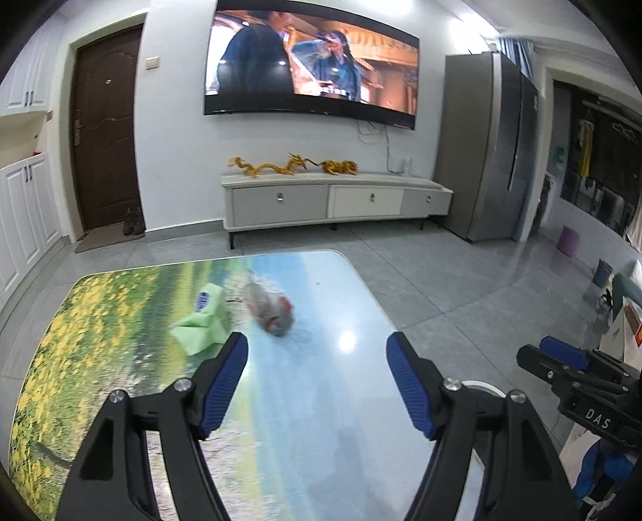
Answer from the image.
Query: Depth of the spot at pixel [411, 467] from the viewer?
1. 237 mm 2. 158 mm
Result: 2
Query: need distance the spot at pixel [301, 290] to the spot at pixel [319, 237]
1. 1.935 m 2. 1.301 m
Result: 2
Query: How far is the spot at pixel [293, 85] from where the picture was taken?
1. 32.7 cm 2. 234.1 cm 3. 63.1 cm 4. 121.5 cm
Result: 4
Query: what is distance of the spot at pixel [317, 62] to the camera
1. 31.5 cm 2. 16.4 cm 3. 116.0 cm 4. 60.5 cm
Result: 3
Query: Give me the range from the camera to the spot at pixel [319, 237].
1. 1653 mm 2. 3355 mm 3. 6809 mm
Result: 1
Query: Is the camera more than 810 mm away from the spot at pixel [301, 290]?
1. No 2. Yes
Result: 1
